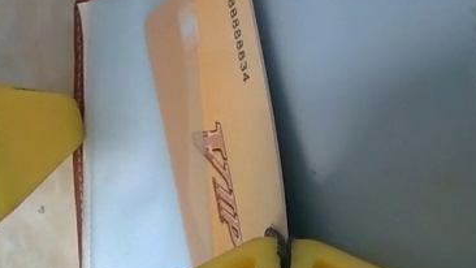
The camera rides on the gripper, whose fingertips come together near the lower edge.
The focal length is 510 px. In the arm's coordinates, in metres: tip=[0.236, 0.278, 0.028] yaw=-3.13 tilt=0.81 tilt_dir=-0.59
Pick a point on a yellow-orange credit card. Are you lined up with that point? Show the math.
Yellow-orange credit card: pixel (210, 107)
Spot straight below the gripper: (323, 249)
Offset right in the image ≈ -0.031 m
Offset up in the image ≈ 0.027 m
Image right, in the arm's axes = (cos(yaw), sin(yaw)) = (cos(-3.13), sin(-3.13)) = (-1.000, -0.012)
Image up, in the arm's axes = (-sin(yaw), cos(yaw)) = (0.012, -1.000)
Move = offset right * image right + offset up * image up = -0.031 * (-1.000, -0.012) + 0.027 * (0.012, -1.000) = (0.031, -0.027) m
Target = tip + move = (0.236, 0.278) + (0.031, -0.027) = (0.267, 0.251) m
Distance to move = sqrt(0.031^2 + (-0.027)^2) = 0.041 m
Lined up (within 0.02 m)? 0.041 >= 0.02, so no
